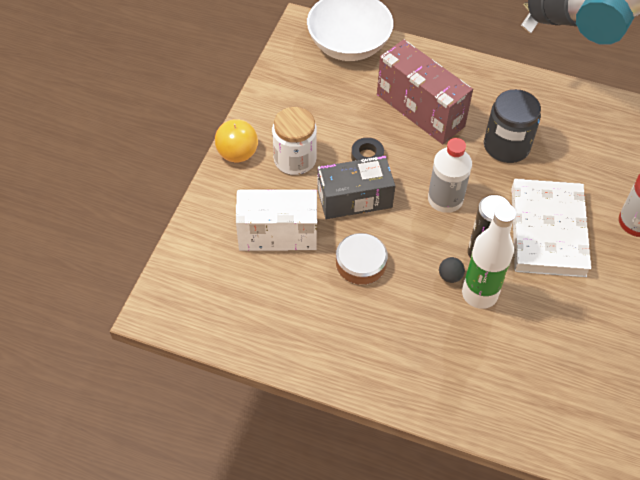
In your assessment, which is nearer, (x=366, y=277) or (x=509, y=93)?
(x=366, y=277)

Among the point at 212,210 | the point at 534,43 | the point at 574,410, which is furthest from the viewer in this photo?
the point at 534,43

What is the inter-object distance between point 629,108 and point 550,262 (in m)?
0.417

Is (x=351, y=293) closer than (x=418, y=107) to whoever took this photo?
Yes

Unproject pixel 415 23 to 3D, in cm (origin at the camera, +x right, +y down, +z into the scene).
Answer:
(28.2, -64.0, 275.3)

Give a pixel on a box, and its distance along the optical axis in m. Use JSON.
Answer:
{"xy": [423, 91], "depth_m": 1.652}

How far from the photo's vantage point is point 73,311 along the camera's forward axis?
7.249 ft

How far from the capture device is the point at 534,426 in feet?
4.625

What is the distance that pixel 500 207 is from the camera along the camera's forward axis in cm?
134.9

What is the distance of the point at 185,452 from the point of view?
2.022 metres

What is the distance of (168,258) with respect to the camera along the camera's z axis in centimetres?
156.7

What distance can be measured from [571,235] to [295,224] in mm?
467

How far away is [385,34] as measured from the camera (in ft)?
5.958

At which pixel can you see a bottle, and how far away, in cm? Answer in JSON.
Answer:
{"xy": [450, 177], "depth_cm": 154.2}

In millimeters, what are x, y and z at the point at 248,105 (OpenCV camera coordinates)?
(-135, -254, 1756)

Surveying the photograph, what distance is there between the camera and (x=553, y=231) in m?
1.573

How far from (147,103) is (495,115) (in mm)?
1239

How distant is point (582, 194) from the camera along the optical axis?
5.302ft

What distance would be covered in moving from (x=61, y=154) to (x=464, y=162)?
51.82 inches
